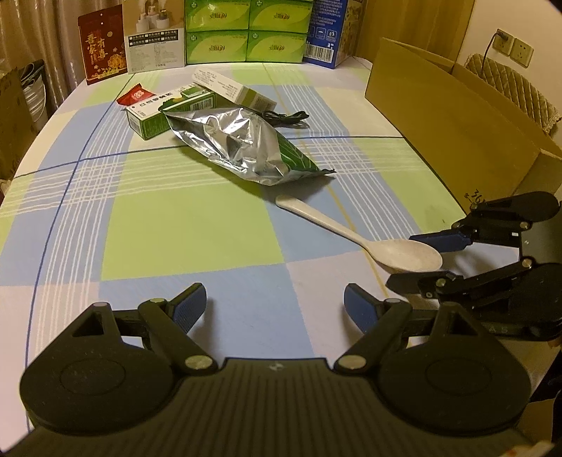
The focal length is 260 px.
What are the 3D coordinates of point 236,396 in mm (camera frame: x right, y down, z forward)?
(-8, 39, 48)

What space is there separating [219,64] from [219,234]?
1.431ft

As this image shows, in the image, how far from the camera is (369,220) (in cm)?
23.3

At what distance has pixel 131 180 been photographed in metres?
0.23

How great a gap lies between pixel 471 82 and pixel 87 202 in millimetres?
633

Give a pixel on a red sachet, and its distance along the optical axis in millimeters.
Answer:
(135,95), 313 millimeters

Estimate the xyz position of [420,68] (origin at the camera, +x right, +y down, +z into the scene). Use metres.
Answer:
(0.194, -0.203, 0.260)

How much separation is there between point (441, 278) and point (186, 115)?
0.873 ft

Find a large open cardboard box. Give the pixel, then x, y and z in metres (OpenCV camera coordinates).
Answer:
(456, 116), at (0.211, -0.121, 0.228)

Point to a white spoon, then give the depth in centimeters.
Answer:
(353,236), 21.5 centimeters

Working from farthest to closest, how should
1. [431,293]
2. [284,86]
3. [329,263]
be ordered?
1. [284,86]
2. [329,263]
3. [431,293]

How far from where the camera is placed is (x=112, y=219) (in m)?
0.20

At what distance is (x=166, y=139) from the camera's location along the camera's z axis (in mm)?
284

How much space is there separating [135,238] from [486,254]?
1.165 ft

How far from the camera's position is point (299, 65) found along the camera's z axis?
51.0 centimetres

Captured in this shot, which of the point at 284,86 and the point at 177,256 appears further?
the point at 284,86

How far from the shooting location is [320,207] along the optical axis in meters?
0.24

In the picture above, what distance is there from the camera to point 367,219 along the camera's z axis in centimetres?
23.3

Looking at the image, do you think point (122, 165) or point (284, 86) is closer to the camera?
point (122, 165)

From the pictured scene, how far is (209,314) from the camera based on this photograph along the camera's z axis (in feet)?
0.54

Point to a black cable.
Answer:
(284, 116)
